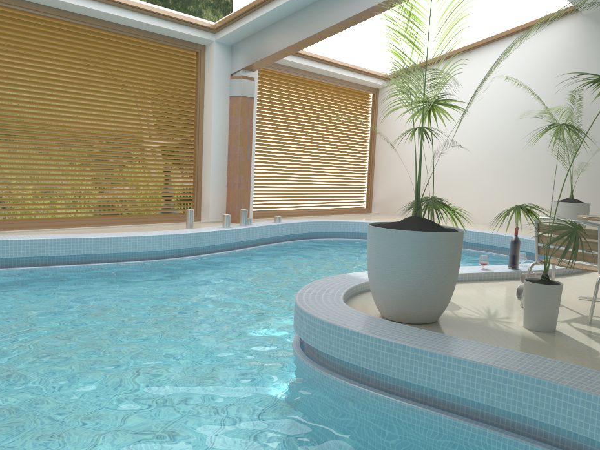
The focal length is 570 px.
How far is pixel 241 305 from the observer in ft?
17.2

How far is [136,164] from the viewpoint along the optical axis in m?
9.30

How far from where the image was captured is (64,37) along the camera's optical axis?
8235 mm

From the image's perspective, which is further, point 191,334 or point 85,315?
point 85,315

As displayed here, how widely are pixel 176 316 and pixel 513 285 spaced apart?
313 cm

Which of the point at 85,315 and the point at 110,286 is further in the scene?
the point at 110,286

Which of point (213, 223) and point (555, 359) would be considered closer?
point (555, 359)

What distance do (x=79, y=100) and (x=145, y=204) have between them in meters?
11.1

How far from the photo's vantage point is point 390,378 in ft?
10.9

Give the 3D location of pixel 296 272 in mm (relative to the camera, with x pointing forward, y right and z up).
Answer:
(6995, -39, -585)

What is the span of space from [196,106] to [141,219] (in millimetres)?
2175

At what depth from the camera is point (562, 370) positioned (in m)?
2.81

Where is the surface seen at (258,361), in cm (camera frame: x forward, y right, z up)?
(374, -27, -89)

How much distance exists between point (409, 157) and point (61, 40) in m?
7.95

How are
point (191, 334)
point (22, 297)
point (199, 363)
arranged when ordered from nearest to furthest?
point (199, 363)
point (191, 334)
point (22, 297)

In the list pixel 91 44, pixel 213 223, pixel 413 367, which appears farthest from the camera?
pixel 213 223

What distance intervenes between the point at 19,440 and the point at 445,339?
2.21 m

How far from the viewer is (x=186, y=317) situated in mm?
4720

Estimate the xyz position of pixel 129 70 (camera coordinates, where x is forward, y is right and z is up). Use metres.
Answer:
(9.08, -2.68, 2.43)

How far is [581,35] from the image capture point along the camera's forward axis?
1082 cm

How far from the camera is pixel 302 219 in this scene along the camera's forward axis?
34.4ft

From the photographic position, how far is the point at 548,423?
276cm

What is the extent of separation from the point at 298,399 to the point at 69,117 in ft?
22.0
